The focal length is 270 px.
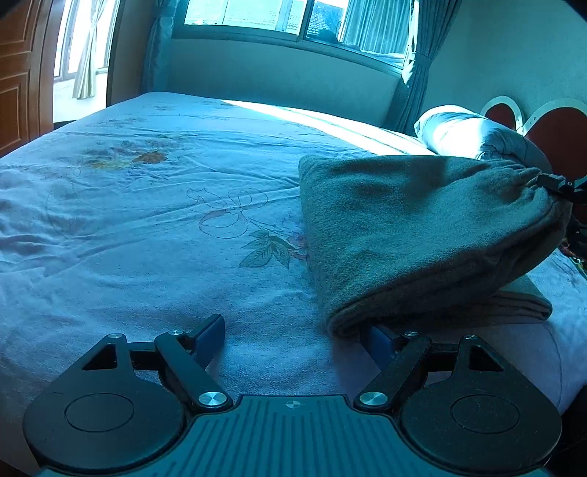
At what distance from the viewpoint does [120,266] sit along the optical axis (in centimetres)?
17.4

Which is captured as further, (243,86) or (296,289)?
(243,86)

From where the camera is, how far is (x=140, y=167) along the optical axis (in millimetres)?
339

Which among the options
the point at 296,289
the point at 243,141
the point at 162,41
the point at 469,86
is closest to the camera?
the point at 296,289

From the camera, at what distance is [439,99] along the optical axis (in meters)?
1.533

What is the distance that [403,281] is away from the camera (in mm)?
132

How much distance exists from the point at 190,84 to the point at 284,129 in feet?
3.879

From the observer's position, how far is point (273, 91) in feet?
4.889

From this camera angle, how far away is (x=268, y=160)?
1.395 ft

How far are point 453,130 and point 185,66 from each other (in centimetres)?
151.6

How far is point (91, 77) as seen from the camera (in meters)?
2.088

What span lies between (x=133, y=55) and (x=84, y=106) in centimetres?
202.2

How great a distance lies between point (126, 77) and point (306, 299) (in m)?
1.889

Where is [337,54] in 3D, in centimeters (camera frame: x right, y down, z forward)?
(28.7, -130.7, 143.2)

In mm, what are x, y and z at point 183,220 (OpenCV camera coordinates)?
(-102, -31, 240)

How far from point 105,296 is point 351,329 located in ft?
0.517

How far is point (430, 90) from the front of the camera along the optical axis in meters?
1.499

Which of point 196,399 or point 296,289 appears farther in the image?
point 296,289

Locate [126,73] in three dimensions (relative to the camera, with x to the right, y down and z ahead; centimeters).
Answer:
(-106.1, -114.7, 121.5)

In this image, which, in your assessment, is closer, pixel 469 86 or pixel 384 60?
pixel 469 86

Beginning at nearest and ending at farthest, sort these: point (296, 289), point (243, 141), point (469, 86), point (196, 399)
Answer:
point (196, 399)
point (296, 289)
point (243, 141)
point (469, 86)

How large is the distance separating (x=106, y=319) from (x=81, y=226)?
5.11 inches

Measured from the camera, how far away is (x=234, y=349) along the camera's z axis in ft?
0.466
